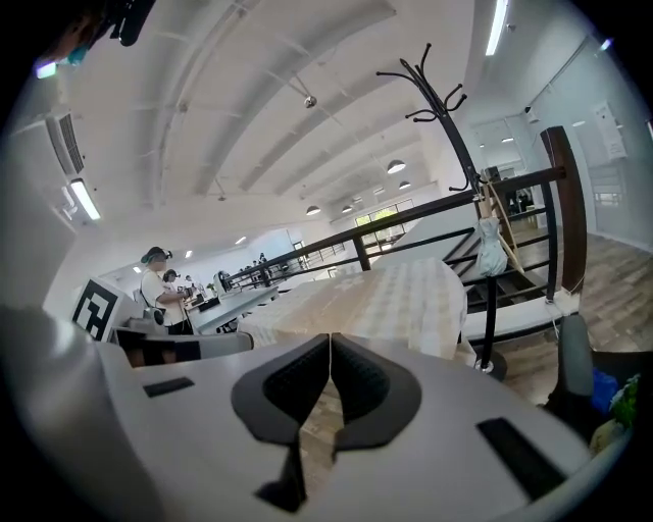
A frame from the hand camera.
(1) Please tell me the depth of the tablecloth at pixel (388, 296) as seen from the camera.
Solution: 0.52 m.
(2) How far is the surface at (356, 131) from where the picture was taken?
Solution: 3.38 m.
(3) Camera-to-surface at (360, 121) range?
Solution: 3.09 m.
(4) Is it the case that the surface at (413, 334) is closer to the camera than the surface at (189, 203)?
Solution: Yes.
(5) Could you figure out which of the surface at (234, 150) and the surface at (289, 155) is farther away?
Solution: The surface at (289, 155).
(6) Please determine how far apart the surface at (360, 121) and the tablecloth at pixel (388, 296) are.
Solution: 4.46 m.
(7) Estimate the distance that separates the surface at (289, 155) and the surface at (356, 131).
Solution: 1.92 m.
